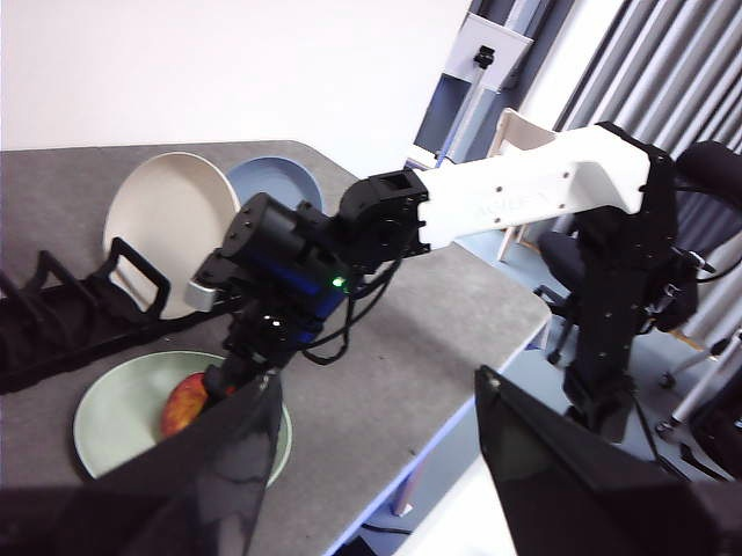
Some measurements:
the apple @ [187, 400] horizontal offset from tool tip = left 0.188m
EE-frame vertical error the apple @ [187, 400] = down 0.220m
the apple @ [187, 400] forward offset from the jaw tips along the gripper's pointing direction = 0.327m
